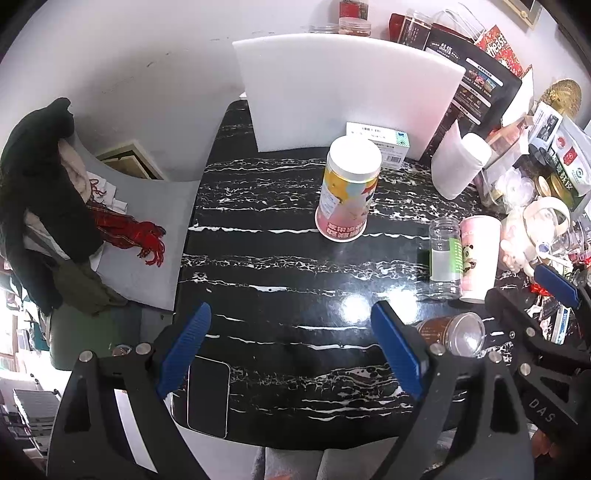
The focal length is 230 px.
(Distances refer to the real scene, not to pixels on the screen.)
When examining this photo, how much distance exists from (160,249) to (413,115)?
81.5 centimetres

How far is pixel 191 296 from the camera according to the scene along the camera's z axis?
35.3 cm

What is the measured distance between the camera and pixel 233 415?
27.1 cm

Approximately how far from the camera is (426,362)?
0.065 metres

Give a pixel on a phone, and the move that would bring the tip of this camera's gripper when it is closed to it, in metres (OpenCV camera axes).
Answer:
[209,397], offset (-0.132, 0.225, 0.151)

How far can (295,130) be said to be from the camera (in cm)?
40.9

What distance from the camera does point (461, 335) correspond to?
188mm

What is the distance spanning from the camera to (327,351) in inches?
12.05

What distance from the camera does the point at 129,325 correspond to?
3.013ft

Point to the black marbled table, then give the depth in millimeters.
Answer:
(281, 281), 353 millimeters

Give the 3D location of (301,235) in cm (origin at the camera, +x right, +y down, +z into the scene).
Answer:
(1.7, -0.3, 38.0)

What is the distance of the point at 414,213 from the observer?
1.241 ft

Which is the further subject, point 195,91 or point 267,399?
point 195,91

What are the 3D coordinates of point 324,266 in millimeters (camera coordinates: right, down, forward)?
(52, 47, 357)

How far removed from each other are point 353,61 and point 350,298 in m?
0.361

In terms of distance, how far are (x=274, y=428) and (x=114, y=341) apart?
1.002 meters

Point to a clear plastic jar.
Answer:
[445, 257]

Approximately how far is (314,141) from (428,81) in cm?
25.8

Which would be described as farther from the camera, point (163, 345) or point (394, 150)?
point (394, 150)

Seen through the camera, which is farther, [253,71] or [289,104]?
[289,104]

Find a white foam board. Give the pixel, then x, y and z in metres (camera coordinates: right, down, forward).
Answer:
[344,92], at (0.086, -0.236, 0.313)
